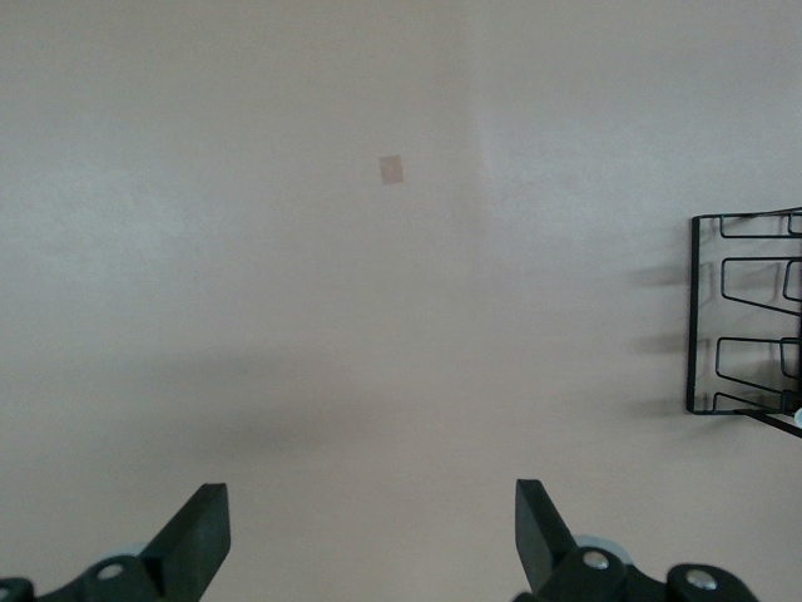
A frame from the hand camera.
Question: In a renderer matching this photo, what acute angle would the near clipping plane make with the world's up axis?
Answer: 86°

